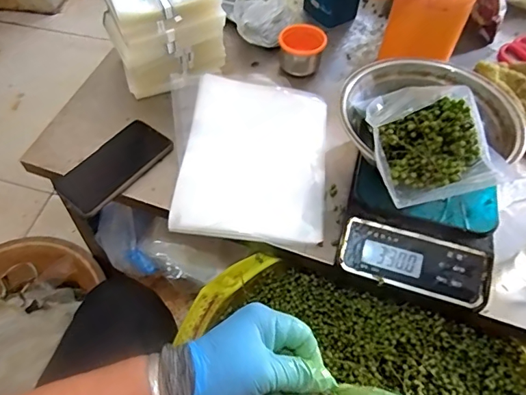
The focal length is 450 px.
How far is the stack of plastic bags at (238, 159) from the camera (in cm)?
61.0
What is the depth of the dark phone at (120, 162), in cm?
60.9
